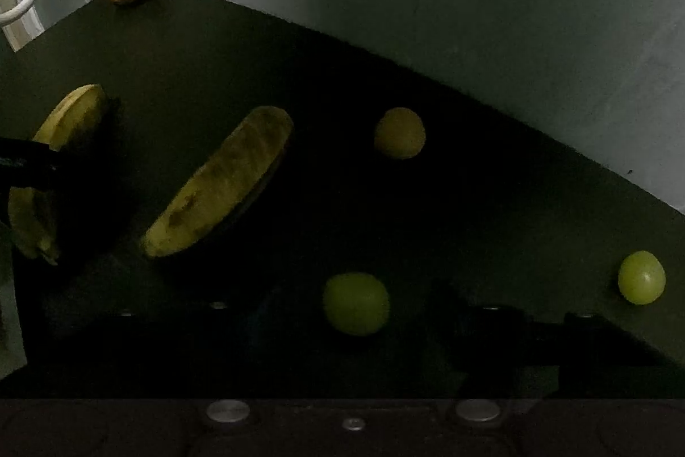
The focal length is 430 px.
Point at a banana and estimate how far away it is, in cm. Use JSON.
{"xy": [233, 172], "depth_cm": 18.6}
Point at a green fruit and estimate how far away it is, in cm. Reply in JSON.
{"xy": [640, 277], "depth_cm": 16.1}
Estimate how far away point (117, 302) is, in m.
0.18
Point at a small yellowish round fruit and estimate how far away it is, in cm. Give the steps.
Pixel: (356, 300)
Opposite edges: (323, 304), (389, 304)
Size in the image = 389 − 323 = 66 px
True size ≈ 2.6 cm
Distance = focal length × true size / size in the image = 430 × 2.6 / 66 = 16.9 cm
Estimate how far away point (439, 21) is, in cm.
24.3
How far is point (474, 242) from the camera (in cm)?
19.8
